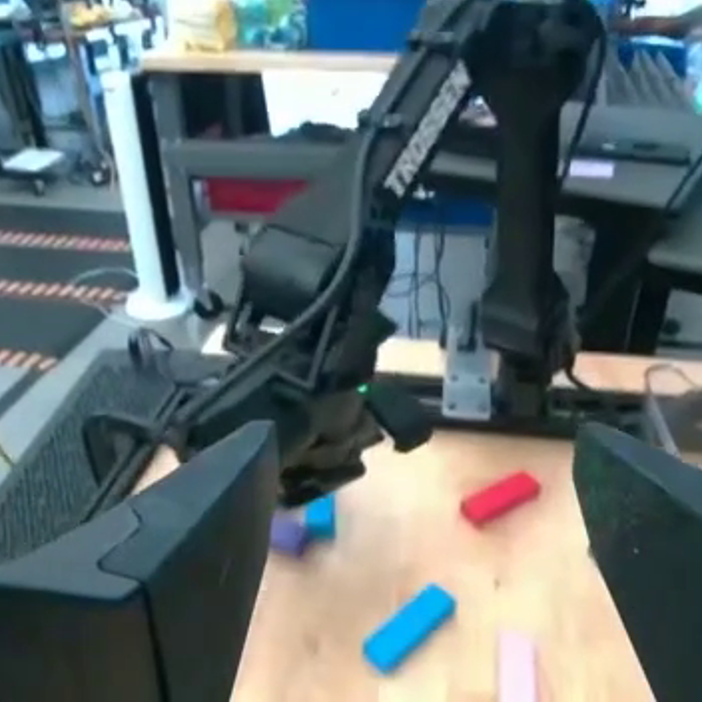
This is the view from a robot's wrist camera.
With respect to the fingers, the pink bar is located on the right.
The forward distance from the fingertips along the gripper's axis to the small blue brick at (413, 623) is twenty-seven centimetres.
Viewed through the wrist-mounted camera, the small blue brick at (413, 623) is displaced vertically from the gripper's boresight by twenty-nine centimetres down.
